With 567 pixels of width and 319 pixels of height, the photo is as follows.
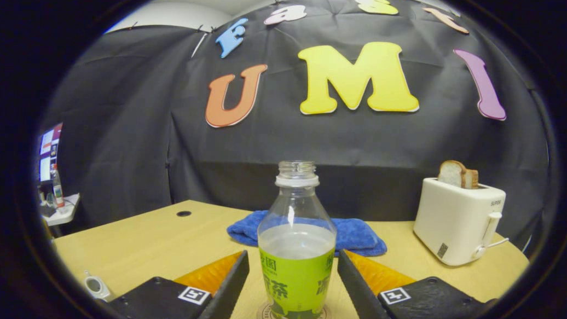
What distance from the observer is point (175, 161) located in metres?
0.74

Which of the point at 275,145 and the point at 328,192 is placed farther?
the point at 275,145

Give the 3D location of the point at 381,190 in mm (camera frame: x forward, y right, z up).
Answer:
(377, 243, -83)

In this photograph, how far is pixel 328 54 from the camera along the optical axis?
17.30 inches

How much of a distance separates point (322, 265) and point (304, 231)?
0.106 feet

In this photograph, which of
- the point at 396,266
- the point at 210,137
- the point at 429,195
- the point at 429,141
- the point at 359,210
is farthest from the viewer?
the point at 210,137

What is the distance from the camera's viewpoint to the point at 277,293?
0.315ft

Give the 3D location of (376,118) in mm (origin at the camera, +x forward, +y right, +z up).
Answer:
(376, 226, 121)

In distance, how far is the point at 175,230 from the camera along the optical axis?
368 mm

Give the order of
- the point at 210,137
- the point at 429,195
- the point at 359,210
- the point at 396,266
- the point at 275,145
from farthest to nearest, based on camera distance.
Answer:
1. the point at 210,137
2. the point at 275,145
3. the point at 359,210
4. the point at 429,195
5. the point at 396,266

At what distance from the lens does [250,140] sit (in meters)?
0.54

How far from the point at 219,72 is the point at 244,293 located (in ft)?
2.87

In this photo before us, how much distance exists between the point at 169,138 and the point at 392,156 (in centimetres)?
93.0

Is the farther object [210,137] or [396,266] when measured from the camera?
[210,137]

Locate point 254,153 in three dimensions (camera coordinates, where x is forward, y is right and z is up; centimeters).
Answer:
(53.1, -9.0, 2.2)

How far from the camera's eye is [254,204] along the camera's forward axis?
1.780 feet

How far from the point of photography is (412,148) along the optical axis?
333mm

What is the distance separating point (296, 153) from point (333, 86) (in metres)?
0.24

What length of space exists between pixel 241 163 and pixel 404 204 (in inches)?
19.67

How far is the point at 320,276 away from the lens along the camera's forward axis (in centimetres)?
9.5

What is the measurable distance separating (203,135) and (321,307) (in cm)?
71.9

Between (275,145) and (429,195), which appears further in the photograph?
(275,145)

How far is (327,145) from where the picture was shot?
43.4 centimetres
